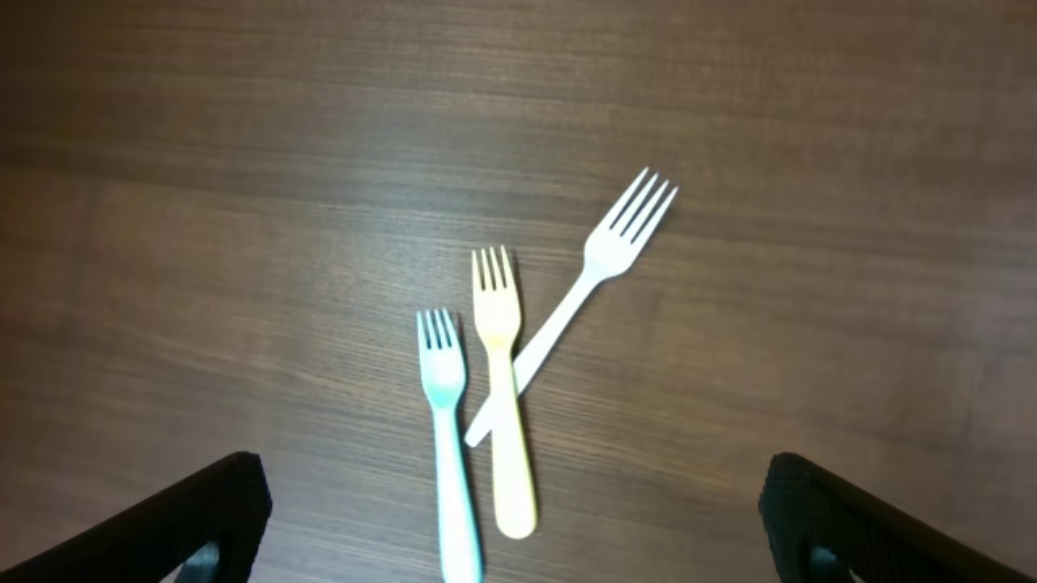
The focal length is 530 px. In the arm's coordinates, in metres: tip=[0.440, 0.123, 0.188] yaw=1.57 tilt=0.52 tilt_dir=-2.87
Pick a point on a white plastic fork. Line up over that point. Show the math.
White plastic fork: pixel (618, 240)
Spot straight below the gripper: (573, 370)
Offset right in the image ≈ 0.025 m
Offset up in the image ≈ 0.073 m
Image right, in the arm's axes = (cos(yaw), sin(yaw)) = (cos(1.57), sin(1.57)) = (0.001, 1.000)
Image up, in the arm's axes = (-sin(yaw), cos(yaw)) = (-1.000, 0.001)
Move = offset right × image right + offset up × image up = 0.025 × (0.001, 1.000) + 0.073 × (-1.000, 0.001) = (-0.073, 0.025) m
New position = tip + move = (0.440, 0.123) + (-0.073, 0.025) = (0.367, 0.148) m
Length of the move = √((-0.073)² + 0.025²) = 0.077 m
Lined up before the move (within 0.02 m)? 0.077 ≥ 0.02, so no
